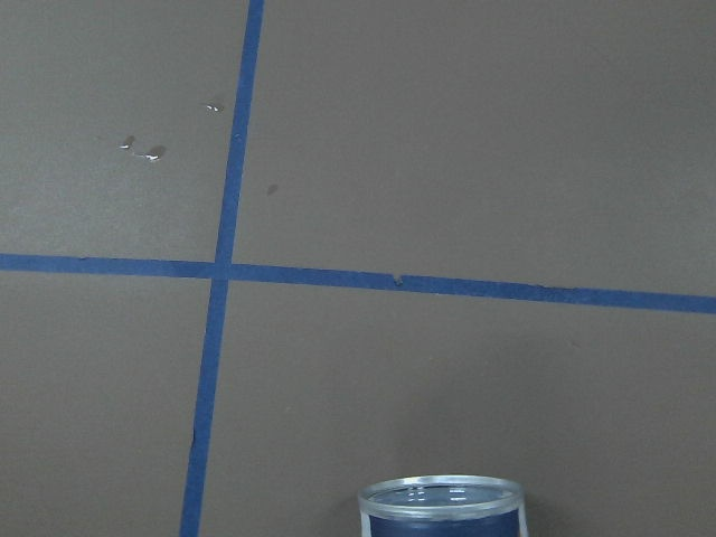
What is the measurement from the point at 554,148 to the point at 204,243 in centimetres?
22.3

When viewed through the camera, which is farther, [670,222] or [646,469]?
[670,222]

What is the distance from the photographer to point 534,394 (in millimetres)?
288

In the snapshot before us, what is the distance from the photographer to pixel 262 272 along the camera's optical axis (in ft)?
1.00

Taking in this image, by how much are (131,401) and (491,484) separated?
7.84 inches

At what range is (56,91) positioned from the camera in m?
0.34

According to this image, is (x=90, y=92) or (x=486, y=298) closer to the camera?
(x=486, y=298)

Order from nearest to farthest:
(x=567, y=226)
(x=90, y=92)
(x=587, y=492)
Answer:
(x=587, y=492) → (x=567, y=226) → (x=90, y=92)

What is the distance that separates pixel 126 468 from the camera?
0.923 feet

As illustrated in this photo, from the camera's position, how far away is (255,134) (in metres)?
0.33

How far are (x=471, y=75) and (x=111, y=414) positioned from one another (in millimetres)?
298

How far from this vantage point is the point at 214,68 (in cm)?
33.9

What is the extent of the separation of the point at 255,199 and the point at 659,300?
0.24 meters

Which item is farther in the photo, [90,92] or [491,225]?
[90,92]

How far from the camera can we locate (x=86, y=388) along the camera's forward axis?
291 mm

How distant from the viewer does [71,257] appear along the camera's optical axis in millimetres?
309

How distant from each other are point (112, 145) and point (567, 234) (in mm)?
286

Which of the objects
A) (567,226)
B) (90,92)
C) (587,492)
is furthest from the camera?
(90,92)

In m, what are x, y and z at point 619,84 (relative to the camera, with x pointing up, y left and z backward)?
(0.120, -0.168, -0.333)

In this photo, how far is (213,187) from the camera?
0.32m

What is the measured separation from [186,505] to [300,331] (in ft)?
0.36

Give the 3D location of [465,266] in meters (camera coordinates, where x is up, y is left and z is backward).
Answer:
(0.002, -0.063, -0.306)

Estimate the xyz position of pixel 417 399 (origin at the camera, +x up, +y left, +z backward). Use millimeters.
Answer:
(-72, -33, -288)
